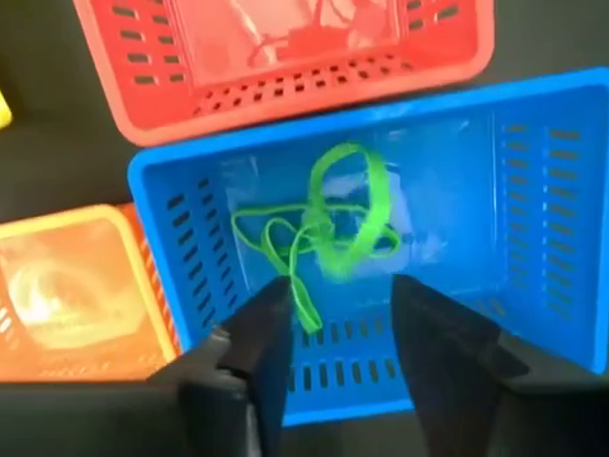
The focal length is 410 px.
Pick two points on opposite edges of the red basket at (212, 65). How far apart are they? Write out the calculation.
Actual size ≈ 11.1 cm
Edges: (99, 72), (477, 72)
Size in pixels = 477 - 99 = 378 px
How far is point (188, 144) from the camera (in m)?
0.128
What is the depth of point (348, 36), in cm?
16.5
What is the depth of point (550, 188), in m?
0.156
